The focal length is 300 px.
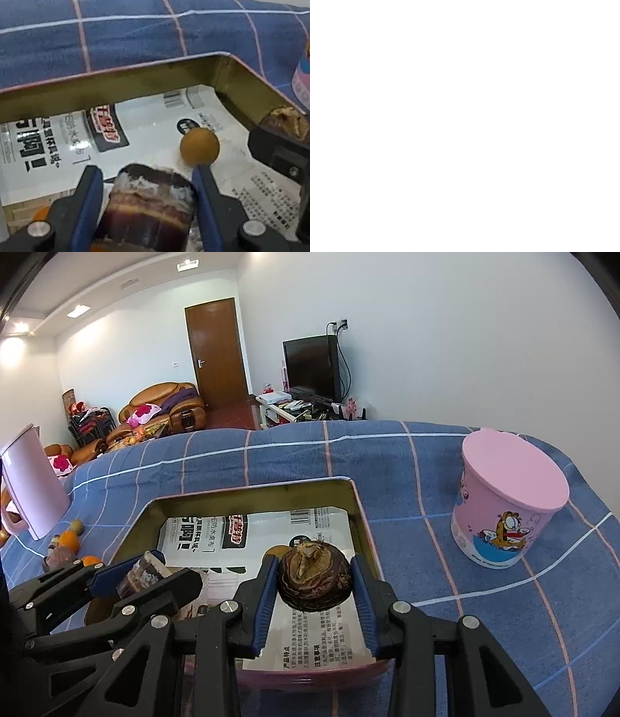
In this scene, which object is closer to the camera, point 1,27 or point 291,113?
point 291,113

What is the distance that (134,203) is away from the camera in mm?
94

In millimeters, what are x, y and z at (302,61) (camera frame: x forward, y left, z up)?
(270, -153, 63)

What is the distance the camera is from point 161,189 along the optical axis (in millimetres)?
97

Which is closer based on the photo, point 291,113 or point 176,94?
point 291,113

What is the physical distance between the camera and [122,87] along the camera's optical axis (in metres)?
0.209

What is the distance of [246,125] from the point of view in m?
0.233

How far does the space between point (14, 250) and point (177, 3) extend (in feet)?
0.860

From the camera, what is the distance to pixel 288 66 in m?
0.308

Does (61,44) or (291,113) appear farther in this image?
(61,44)

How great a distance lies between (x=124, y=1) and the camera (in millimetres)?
251

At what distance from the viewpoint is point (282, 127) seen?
0.145m

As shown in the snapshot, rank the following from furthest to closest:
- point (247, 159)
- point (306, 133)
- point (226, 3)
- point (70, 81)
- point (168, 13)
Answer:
1. point (226, 3)
2. point (168, 13)
3. point (247, 159)
4. point (70, 81)
5. point (306, 133)

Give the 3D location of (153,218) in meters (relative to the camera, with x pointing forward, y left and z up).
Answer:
(0.091, 0.000, -0.030)

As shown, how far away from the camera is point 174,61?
8.37 inches

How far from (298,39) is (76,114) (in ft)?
0.892

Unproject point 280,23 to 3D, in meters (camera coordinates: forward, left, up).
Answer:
(0.305, -0.147, 0.117)

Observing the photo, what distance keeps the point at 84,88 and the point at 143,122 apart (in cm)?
5.2

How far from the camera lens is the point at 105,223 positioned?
9.5 cm

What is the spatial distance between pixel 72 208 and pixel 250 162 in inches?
5.97

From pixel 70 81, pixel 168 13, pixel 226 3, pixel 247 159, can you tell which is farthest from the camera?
pixel 226 3

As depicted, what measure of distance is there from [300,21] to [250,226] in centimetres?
32.9

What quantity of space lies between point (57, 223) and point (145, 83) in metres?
0.151
